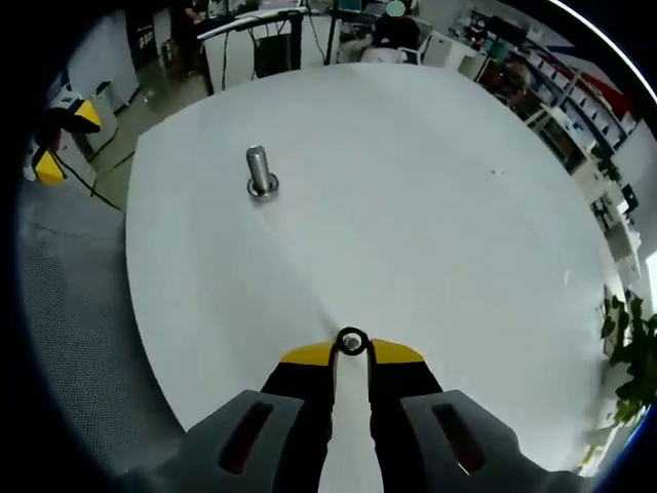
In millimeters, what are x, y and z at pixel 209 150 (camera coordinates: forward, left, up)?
(265, 207, 148)

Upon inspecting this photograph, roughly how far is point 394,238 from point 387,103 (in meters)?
0.31

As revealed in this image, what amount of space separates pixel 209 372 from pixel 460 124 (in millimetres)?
595

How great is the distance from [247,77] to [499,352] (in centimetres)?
232.4

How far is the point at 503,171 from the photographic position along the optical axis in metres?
0.33

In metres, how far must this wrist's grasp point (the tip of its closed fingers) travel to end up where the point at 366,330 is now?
0.07

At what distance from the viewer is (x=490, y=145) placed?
1.197 ft

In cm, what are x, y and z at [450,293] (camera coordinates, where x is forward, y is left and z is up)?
(21.3, -11.5, -5.1)

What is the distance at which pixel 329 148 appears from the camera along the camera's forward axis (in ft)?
0.93

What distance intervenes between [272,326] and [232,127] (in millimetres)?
317

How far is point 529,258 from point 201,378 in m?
0.45

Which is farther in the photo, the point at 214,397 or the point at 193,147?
the point at 193,147

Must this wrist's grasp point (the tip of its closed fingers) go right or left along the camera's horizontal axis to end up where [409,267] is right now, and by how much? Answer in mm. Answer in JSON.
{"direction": "right", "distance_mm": 57}

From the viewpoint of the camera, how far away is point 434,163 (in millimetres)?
298

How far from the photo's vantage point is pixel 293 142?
0.925 feet

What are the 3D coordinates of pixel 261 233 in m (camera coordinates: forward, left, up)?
(0.218, 0.087, 0.013)

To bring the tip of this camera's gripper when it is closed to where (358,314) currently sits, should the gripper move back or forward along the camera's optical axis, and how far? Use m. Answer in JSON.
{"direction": "forward", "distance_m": 0.067}

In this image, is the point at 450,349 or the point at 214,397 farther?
the point at 450,349

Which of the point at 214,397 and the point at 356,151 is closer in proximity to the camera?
the point at 214,397

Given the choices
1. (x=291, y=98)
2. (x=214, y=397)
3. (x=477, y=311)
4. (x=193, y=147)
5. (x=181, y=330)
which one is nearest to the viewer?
(x=214, y=397)

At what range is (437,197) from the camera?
0.27 metres

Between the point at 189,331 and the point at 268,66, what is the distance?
1.94 meters

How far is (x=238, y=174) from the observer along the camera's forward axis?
249 millimetres

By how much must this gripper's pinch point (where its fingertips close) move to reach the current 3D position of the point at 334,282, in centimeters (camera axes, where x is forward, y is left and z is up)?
(7.7, 2.1, 2.0)

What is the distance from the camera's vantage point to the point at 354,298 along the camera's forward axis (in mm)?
201

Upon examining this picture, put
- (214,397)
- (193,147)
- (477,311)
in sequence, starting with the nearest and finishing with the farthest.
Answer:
(214,397)
(477,311)
(193,147)

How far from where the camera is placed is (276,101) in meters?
0.33
